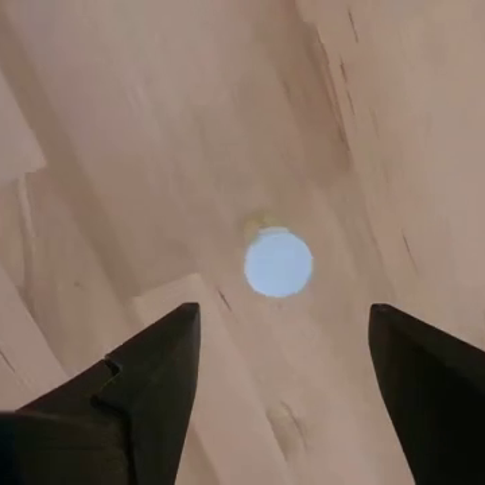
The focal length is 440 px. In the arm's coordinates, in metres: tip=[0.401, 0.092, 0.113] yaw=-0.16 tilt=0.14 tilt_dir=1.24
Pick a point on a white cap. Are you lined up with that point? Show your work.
White cap: pixel (276, 268)
Going straight down, the gripper lands at: (275, 258)
Gap right in the picture ≈ 0.001 m
Gap up in the picture ≈ -0.004 m
Picture right, in the arm's axes = (cos(yaw), sin(yaw)) = (cos(-0.16), sin(-0.16)) = (0.987, -0.159)
Picture up, in the arm's axes = (-sin(yaw), cos(yaw)) = (0.159, 0.987)
Move = gap right × picture right + gap up × picture up = 0.001 × (0.987, -0.159) + (-0.004) × (0.159, 0.987) = (0.000, -0.004) m
New position = tip + move = (0.401, 0.092) + (0.000, -0.004) = (0.401, 0.088) m
Distance to move = √(0.000² + (-0.004)²) = 0.004 m
Lined up (within 0.02 m)? 0.004 < 0.02, so yes
